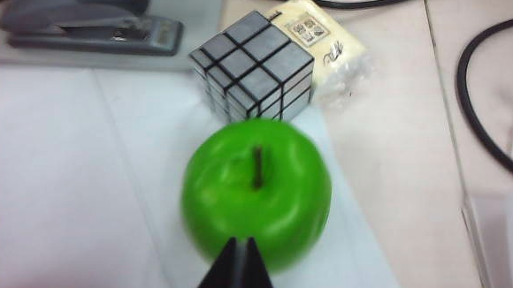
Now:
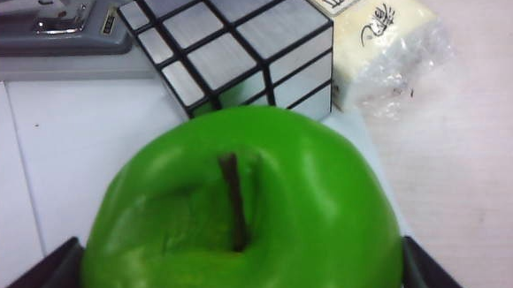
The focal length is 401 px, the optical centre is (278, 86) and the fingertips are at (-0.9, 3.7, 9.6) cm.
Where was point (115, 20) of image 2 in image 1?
[167, 33]
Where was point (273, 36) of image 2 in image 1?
[283, 68]
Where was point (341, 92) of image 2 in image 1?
[311, 92]
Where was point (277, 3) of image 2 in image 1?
[282, 48]
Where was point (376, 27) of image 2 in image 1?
[332, 55]
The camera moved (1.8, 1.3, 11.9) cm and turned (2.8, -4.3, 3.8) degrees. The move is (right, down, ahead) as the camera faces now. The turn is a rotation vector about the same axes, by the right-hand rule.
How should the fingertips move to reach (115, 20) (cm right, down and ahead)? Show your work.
Match in image 1: (167, 33)
Lens distortion: small
Corrected for the turn = (167, 33) rotated by (-2.8, 4.3, -3.8) degrees = (197, 60)
Shift in x = 197 - 115 = 82 px
Pixels from centre = 197 - 278 = -81 px
Depth = (focal length · move right - pixels from centre · move ahead) / shift = (401 · 1.8 - (-81) · 11.9) / 82 = (721.8 - (-963.9)) / 82 = 1685.7 / 82 = 20.6 cm
Right of the camera = (x - centre x) · depth / focal length = (115 - 278) · 20.6 / 401 = -8.4 cm
Down from the camera = (y - centre y) · depth / focal length = (20 - 86) · 20.6 / 401 = -3.4 cm
Offset = (right, down, depth) - fingertips = (-8.4, -3.4, 20.6) - (-0.9, 3.7, 9.6) = (-7.5, -7.1, 11.0) cm
Would the fingertips close on that exact spot? no
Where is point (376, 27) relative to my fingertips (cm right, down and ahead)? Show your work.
Match in image 1: (332, 55)
Lens distortion: small
Corrected for the turn = (332, 55) rotated by (-2.8, 4.3, -3.8) degrees = (361, 70)
Shift in y = 70 - 27 = 43 px
Pixels from centre = 70 - 86 = -16 px
Depth = (focal length · move down - pixels from centre · move ahead) / shift = (401 · 1.3 - (-16) · 11.9) / 43 = (521.3 - (-190.4)) / 43 = 711.7 / 43 = 16.6 cm
Right of the camera = (x - centre x) · depth / focal length = (376 - 278) · 16.6 / 401 = 4.1 cm
Down from the camera = (y - centre y) · depth / focal length = (27 - 86) · 16.6 / 401 = -2.4 cm
Offset = (right, down, depth) - fingertips = (4.1, -2.4, 16.6) - (-0.9, 3.7, 9.6) = (5.0, -6.1, 7.0) cm
Would the fingertips close on that exact spot? no
